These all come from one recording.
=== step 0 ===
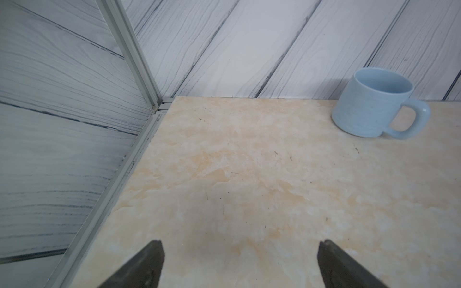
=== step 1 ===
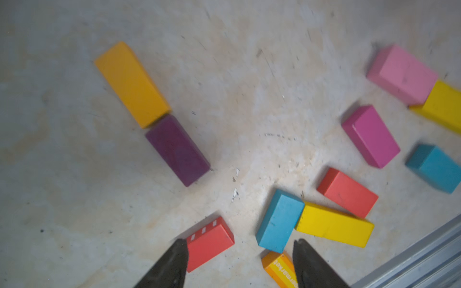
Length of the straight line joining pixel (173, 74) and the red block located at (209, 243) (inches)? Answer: My estimate is 6 inches.
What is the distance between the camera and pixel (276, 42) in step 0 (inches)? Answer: I'd say 14 inches.
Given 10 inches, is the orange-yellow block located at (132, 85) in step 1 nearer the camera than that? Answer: Yes
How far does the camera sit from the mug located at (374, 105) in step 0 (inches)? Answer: Looks like 11 inches.
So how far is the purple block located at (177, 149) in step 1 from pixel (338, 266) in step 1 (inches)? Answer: Straight line: 9 inches.
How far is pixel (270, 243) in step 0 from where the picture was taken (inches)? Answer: The camera is 8 inches from pixel (270, 243) in step 0.
